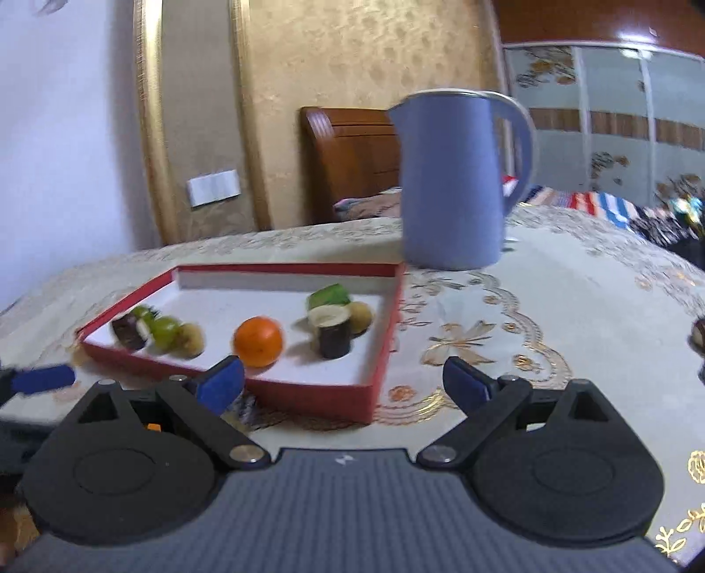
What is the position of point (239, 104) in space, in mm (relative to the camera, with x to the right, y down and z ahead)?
(-362, -608, 988)

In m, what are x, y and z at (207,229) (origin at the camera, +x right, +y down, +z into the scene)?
(-0.452, -0.164, 1.023)

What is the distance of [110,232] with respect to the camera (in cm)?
85.9

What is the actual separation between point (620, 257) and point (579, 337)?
27.1 cm

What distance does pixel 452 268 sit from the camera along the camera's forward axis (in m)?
0.406

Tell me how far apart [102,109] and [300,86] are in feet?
2.575

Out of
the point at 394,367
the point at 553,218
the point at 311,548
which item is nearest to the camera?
the point at 311,548

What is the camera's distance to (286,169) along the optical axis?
1.225 meters

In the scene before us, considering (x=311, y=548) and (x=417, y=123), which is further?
(x=417, y=123)

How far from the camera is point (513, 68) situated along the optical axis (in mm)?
2663

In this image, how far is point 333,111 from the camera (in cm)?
126.8

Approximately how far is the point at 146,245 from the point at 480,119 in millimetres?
1032

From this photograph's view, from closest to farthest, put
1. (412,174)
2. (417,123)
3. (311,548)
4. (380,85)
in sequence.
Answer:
(311,548) → (417,123) → (412,174) → (380,85)

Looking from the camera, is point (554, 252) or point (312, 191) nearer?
point (554, 252)

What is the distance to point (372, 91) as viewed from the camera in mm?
1454

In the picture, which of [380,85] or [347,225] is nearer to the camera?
[347,225]

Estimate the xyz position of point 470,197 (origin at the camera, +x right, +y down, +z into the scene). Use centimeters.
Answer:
(15.8, -10.1, 37.8)

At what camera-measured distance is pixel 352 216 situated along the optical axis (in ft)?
3.842

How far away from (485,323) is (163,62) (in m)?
1.128

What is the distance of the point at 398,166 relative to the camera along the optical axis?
1516 millimetres

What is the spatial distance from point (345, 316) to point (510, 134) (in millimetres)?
3324

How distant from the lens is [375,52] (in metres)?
1.409

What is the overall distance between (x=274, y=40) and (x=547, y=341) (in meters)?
1.365
